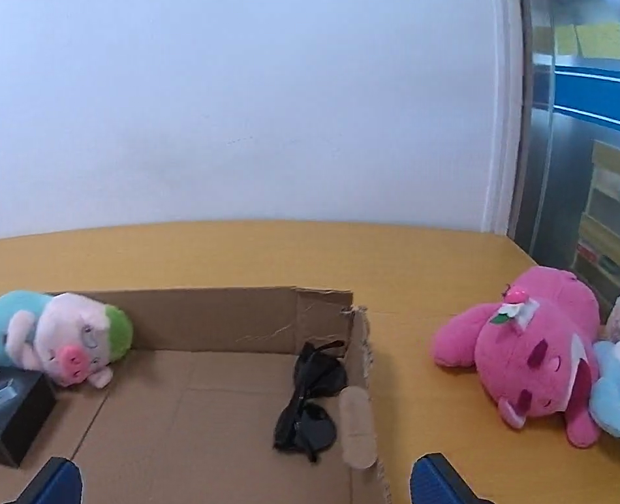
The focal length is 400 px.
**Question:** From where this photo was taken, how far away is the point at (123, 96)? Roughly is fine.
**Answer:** about 80 centimetres

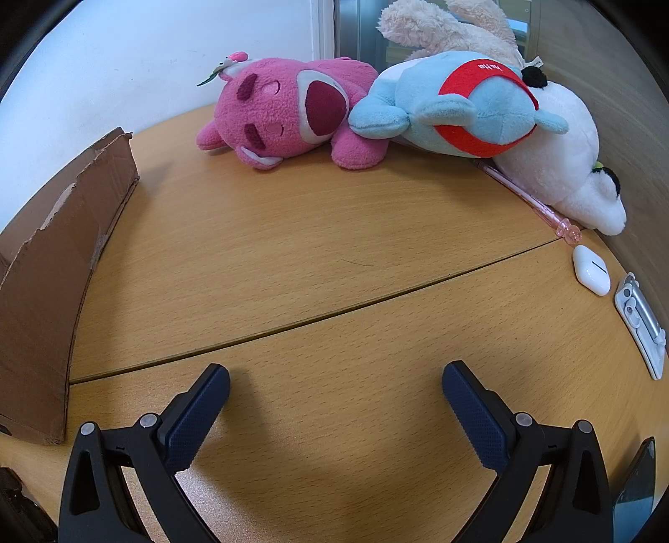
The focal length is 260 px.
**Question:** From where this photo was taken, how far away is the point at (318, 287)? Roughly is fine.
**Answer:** about 14 centimetres

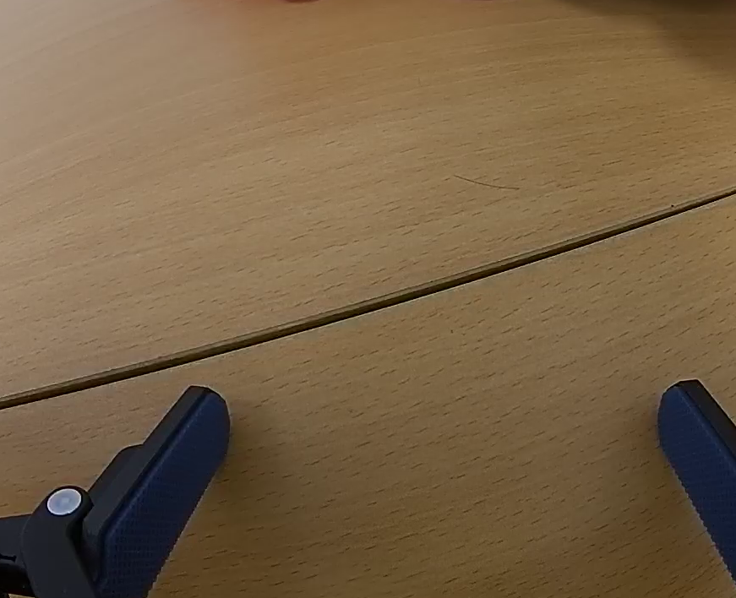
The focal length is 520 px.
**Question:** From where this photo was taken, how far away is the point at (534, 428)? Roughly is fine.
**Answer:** about 11 centimetres

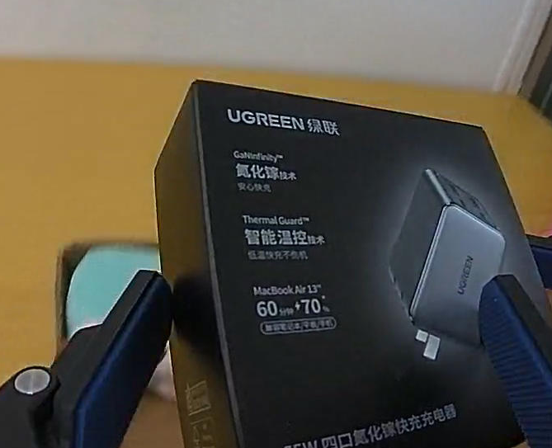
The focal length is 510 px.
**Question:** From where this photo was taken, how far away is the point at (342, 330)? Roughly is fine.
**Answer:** about 11 centimetres

